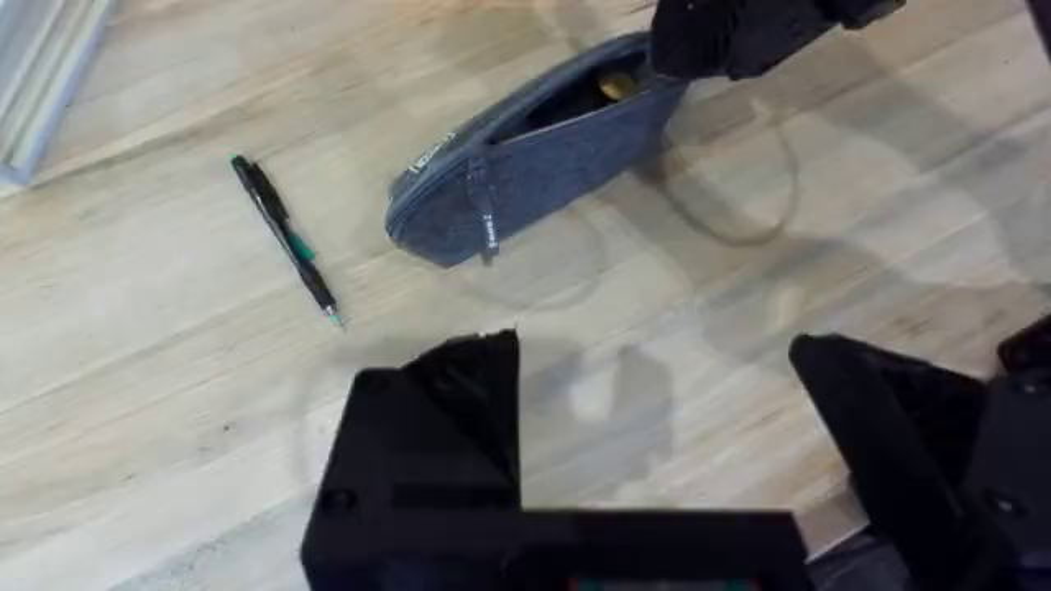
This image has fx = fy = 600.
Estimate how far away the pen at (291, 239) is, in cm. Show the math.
Real size ≈ 13.9 cm
Edges: (239, 156), (342, 320)
Apparent size = √((342 − 239)² + (320 − 156)²) = 194 px
Distance = focal length × real size ÷ apparent size = 600 × 13.9 ÷ 194 = 43.0 cm
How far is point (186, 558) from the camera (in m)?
0.403
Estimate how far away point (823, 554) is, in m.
0.457
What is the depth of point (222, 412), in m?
0.416
